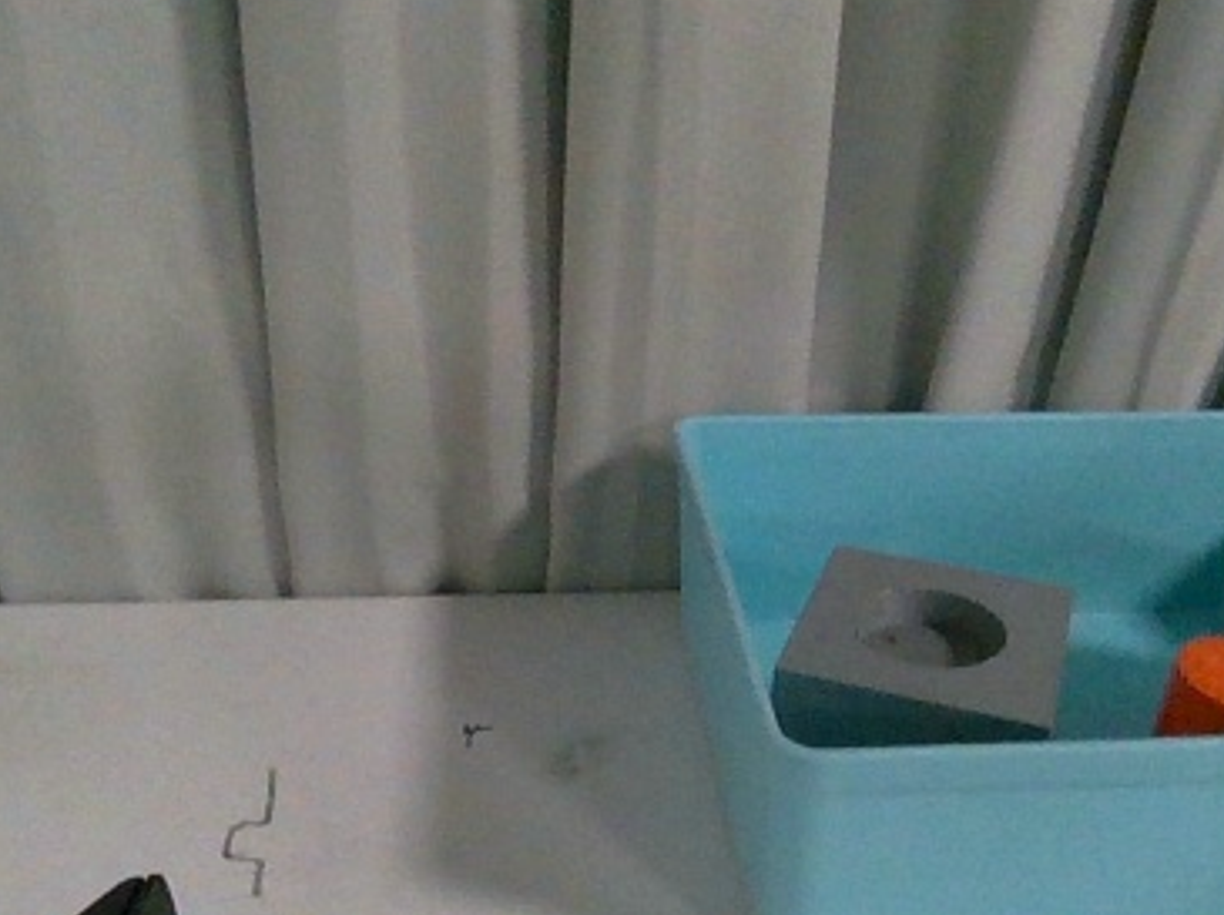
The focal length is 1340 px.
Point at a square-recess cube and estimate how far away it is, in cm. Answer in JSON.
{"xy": [913, 655], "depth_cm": 46.6}
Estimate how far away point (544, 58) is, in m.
0.505
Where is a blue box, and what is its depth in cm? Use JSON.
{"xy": [1091, 849], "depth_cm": 39.7}
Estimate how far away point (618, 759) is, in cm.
53.5
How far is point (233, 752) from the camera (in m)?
0.536
